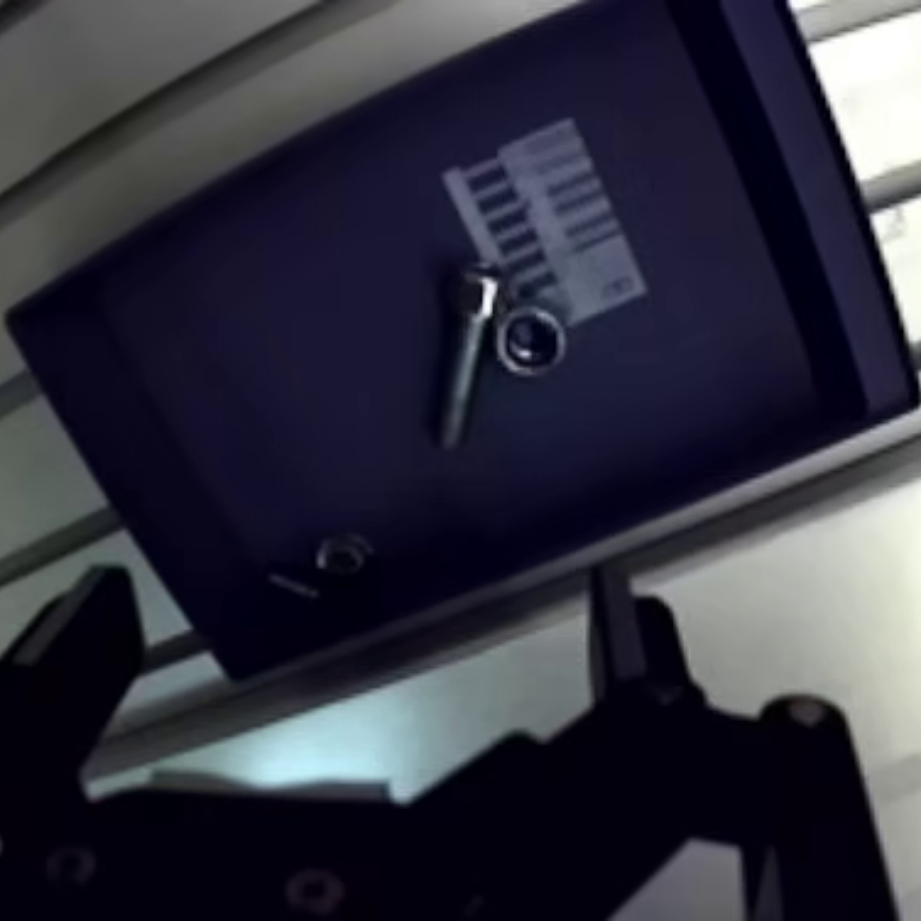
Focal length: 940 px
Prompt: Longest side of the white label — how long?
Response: 50 millimeters.

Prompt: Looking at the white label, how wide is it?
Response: I'd put it at 35 millimeters.

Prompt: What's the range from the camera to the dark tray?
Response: Close to 246 millimeters.

